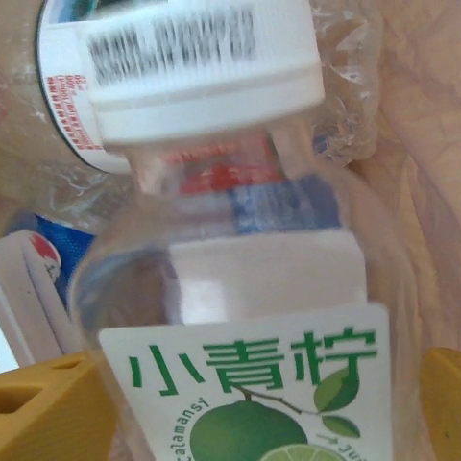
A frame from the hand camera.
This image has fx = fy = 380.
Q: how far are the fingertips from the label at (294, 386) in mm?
29 millimeters
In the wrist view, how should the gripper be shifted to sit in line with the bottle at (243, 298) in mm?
5 millimeters left and 35 millimeters up
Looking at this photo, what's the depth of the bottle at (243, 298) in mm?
60 millimeters
